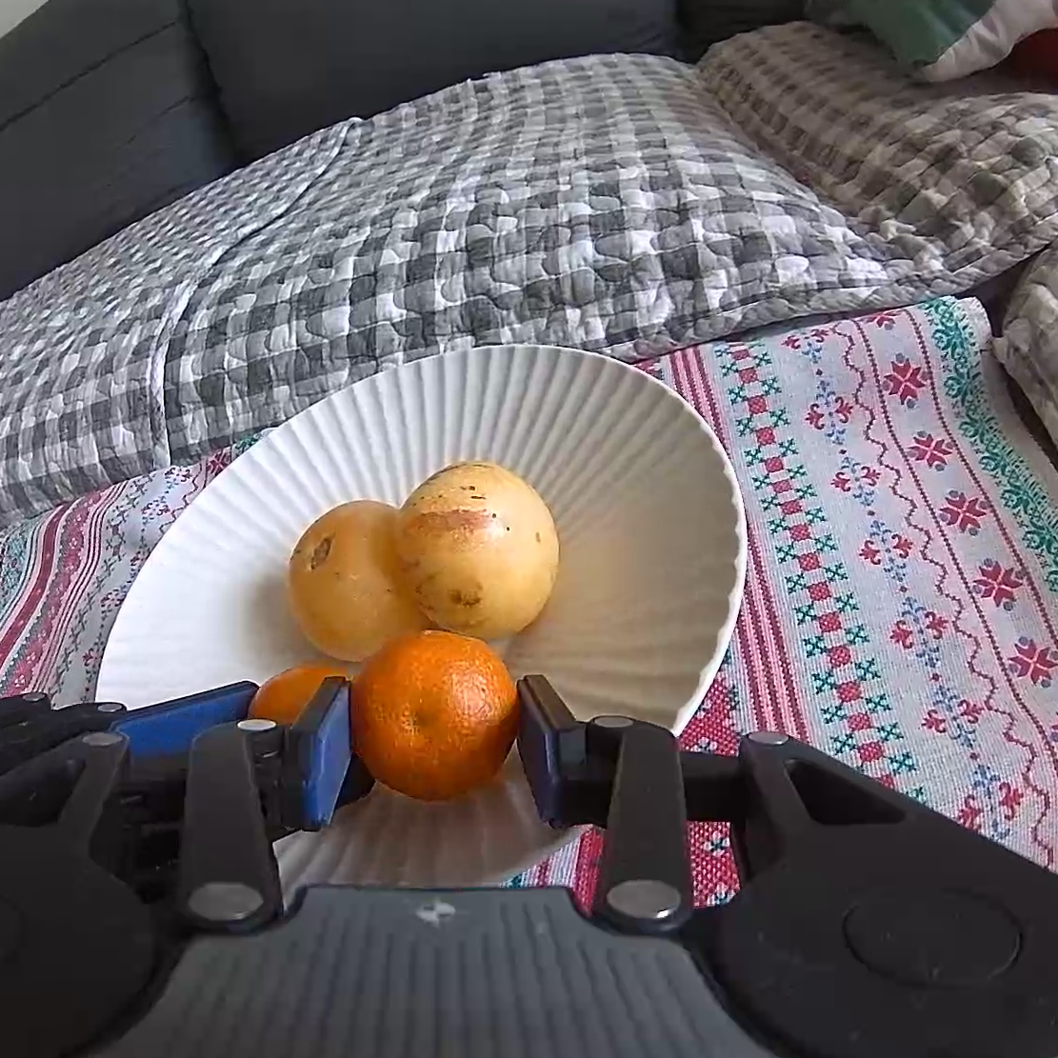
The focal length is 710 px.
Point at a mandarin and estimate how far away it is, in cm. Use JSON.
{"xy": [435, 713], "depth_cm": 12.8}
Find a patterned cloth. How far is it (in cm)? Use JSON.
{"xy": [916, 549], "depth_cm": 17.6}
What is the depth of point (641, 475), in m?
0.206
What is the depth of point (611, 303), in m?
0.275
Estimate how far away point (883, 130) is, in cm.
27.1
